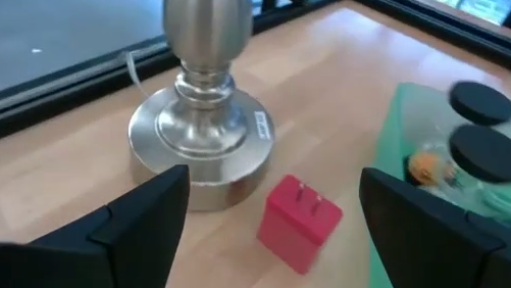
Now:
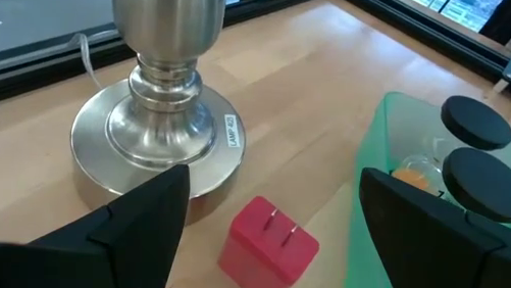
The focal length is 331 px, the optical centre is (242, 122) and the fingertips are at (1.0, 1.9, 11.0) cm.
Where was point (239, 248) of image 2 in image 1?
[277, 217]
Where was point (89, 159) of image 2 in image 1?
[144, 152]
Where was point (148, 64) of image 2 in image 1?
[191, 70]
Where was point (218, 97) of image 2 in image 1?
[249, 98]
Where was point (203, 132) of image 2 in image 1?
[237, 126]
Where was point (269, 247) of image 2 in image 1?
[302, 215]
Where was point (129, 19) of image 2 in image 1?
[176, 32]
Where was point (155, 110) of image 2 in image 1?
[197, 108]
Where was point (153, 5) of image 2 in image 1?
[195, 19]
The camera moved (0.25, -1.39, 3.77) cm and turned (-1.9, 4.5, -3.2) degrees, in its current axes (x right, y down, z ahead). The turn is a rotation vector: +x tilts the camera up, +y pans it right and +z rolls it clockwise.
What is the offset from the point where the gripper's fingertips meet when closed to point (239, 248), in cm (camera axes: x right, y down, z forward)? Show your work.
Same point in image 1: (277, 217)
Lens distortion: small
Without the rotation = (277, 217) rotated by (1.9, -4.5, 3.2) degrees = (246, 206)
Disparity in y = 206 - 248 = -42 px
Pixels from centre = 206 - 122 = 84 px
Depth = (focal length * move down - pixels from centre * move ahead) / disparity = (331 * (-1.39) - 84 * 3.77) / (-42) = (-460.09 - 316.68) / (-42) = -776.77 / (-42) = 18.5 cm
Right of the camera = (x - centre x) * depth / focal length = (239 - 242) * 18.5 / 331 = -0.2 cm
Down from the camera = (y - centre y) * depth / focal length = (248 - 122) * 18.5 / 331 = 7.0 cm
Offset = (right, down, depth) - fingertips = (-0.2, 7.0, 18.5) - (1.0, 1.9, 11.0) = (-1.2, 5.1, 7.5) cm
Between the fingers? no
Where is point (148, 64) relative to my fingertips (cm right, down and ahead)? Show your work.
Same point in image 1: (191, 70)
Lens distortion: small
Without the rotation = (191, 70) rotated by (1.9, -4.5, 3.2) degrees = (167, 54)
Disparity in x = 167 - 148 = 19 px
Pixels from centre = 167 - 242 = -75 px
Depth = (focal length * move right - pixels from centre * move ahead) / disparity = (331 * 0.25 - (-75) * 3.77) / 19 = (82.75 - (-282.75)) / 19 = 365.5 / 19 = 19.2 cm
Right of the camera = (x - centre x) * depth / focal length = (148 - 242) * 19.2 / 331 = -5.5 cm
Down from the camera = (y - centre y) * depth / focal length = (64 - 122) * 19.2 / 331 = -3.4 cm
Offset = (right, down, depth) - fingertips = (-5.5, -3.4, 19.2) - (1.0, 1.9, 11.0) = (-6.5, -5.3, 8.2) cm
Between the fingers? no
